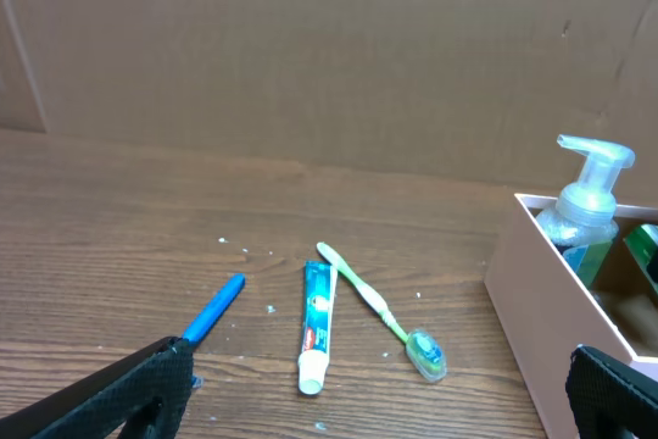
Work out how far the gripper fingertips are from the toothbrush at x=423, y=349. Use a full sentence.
The gap between the jaw tips and the toothbrush at x=423, y=349 is about 21.5 centimeters.
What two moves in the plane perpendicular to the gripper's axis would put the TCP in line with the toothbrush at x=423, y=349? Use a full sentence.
To center the toothbrush at x=423, y=349 on the tool axis, the gripper moves 3.4 centimeters right and 14.6 centimeters down.
